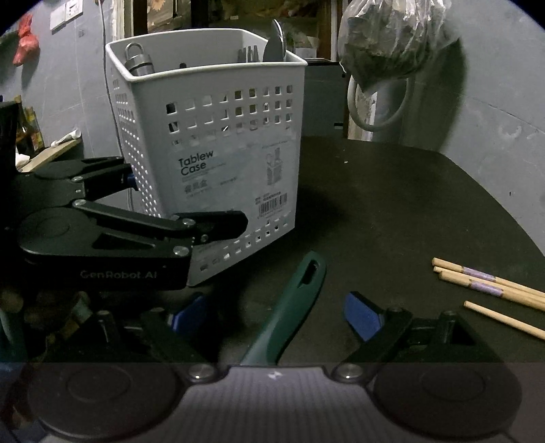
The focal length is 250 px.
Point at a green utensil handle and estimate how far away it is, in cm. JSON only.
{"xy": [290, 307], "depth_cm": 15.9}
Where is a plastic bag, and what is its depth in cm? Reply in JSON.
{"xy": [392, 37], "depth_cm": 28.0}
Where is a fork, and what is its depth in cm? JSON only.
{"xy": [248, 55], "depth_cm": 16.9}
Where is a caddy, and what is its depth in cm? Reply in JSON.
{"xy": [218, 136], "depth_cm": 12.8}
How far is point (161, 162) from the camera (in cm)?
11.4
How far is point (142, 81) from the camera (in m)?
0.09
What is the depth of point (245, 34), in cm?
16.1
